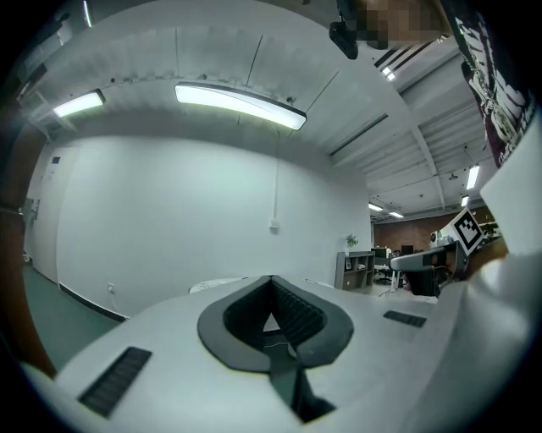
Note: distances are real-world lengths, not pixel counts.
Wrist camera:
What is the Euclidean distance between pixel column 205, row 278 and pixel column 378, row 267? Round it. -> 4.6 m
Next, the distance between pixel column 339, row 238 and pixel column 210, row 209. Round it. -> 1.7 m
Find the distance between pixel column 339, row 238 and the camera. Round it. -> 1.7 m
Pixel column 378, row 267 and pixel column 265, row 221: which one is nearer to the camera? -> Pixel column 265, row 221
Range to pixel column 295, row 150? Round it. -> 1.7 m
Let me know the depth of pixel column 205, row 278. Round it. -> 1.1 m
Work out how far pixel column 199, row 103 is from the camera's viewpoint. Round it. -> 0.8 m
